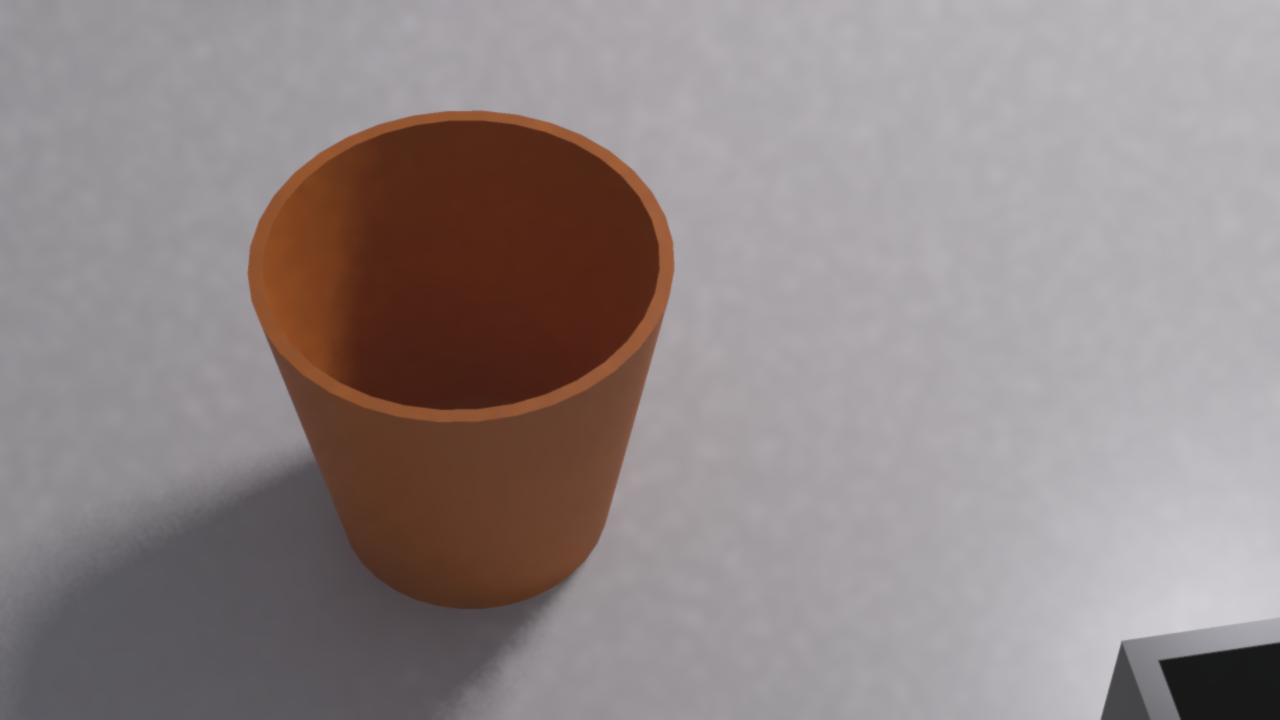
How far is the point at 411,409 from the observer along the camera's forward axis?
0.50 m

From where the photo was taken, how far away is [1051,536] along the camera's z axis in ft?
1.91

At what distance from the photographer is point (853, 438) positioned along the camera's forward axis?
600 mm

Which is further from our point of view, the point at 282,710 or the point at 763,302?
the point at 763,302

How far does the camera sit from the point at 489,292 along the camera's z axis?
58.2 cm

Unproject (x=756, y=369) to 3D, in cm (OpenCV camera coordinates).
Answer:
(2.7, 0.2, 61.4)

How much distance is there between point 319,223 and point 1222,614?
214 millimetres

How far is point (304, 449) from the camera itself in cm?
59.6

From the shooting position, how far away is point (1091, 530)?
584mm

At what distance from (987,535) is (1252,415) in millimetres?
74

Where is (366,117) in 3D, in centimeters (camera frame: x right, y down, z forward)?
(-7.0, -6.2, 66.8)

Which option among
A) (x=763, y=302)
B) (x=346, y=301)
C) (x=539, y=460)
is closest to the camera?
(x=539, y=460)

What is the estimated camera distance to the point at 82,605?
0.57 metres

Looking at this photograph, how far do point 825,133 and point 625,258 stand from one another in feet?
0.43

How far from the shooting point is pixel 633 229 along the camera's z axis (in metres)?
0.54

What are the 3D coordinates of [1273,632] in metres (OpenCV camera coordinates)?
(0.116, 0.050, 0.475)

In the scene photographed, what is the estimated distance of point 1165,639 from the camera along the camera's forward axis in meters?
0.47

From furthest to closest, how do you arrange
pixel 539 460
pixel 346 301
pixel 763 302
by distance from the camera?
pixel 763 302 → pixel 346 301 → pixel 539 460

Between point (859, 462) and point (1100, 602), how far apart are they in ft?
0.21

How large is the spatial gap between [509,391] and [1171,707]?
0.631 feet

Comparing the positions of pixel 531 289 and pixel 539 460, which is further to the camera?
pixel 531 289
